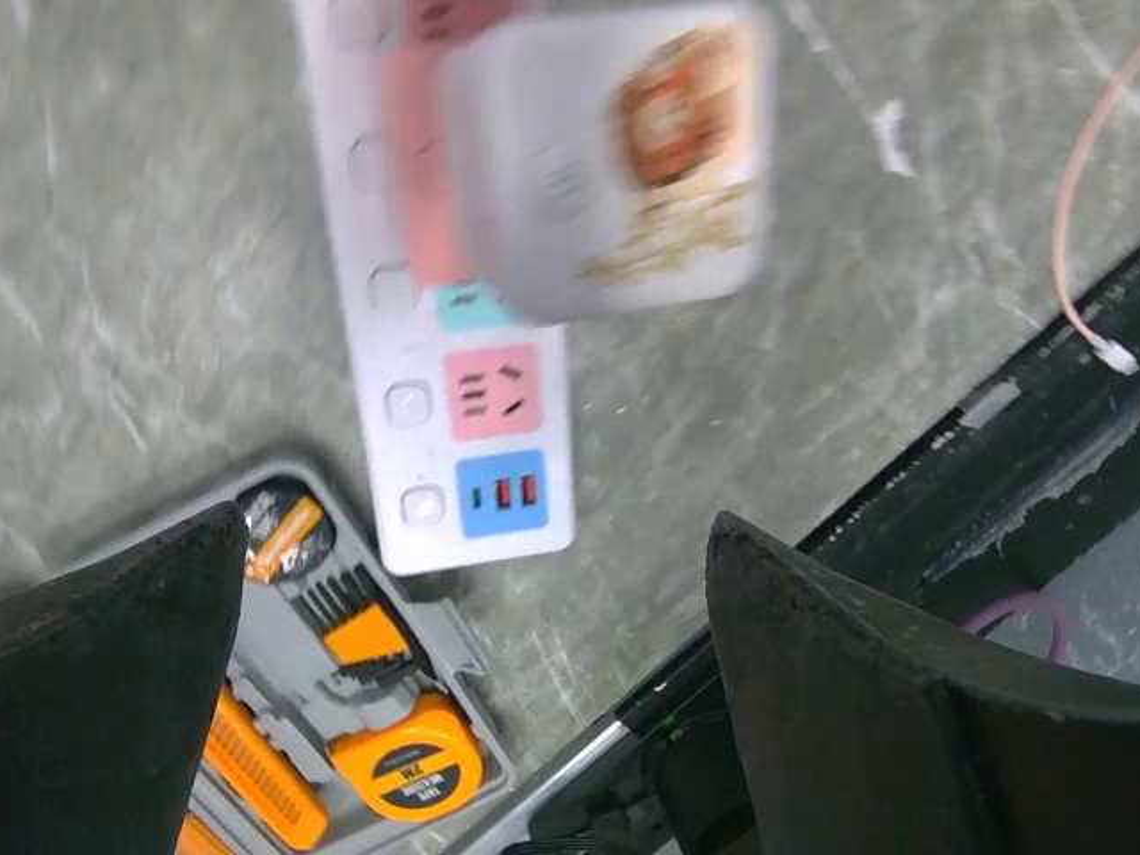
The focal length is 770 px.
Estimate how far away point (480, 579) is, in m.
0.349
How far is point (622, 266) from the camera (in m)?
0.152
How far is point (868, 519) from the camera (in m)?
0.369
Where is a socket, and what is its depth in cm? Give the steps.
Pixel: (501, 480)
Endpoints: (458, 500), (546, 487)
Apparent size = sqrt((546 - 458)^2 + (500 - 487)^2) = 89 px
Physical size ≈ 3.5 cm
Depth = focal length * physical size / apparent size = 770 * 3.5 / 89 = 30.3 cm
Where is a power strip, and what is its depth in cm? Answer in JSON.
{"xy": [460, 373], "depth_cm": 27.8}
